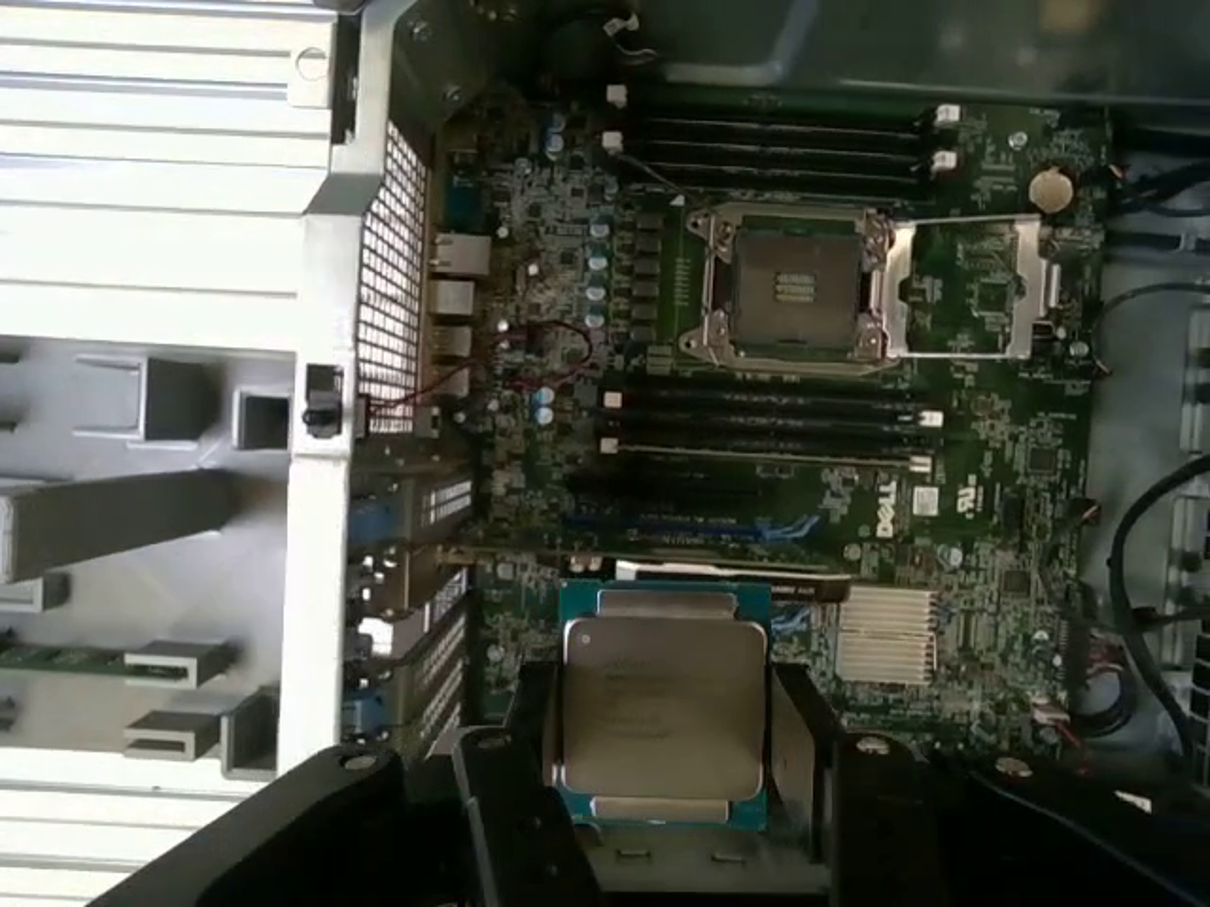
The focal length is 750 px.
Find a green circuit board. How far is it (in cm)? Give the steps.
Location: (598, 250)
Edges: (472, 396), (1088, 431)
Apparent size = √((1088 − 472)² + (431 − 396)²) = 617 px
Real size ≈ 29.1 cm
Distance from the camera = focal length × real size ÷ apparent size = 750 × 29.1 ÷ 617 = 35.4 cm
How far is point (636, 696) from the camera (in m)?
0.16
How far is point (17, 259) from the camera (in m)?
0.37
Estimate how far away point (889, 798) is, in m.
0.09
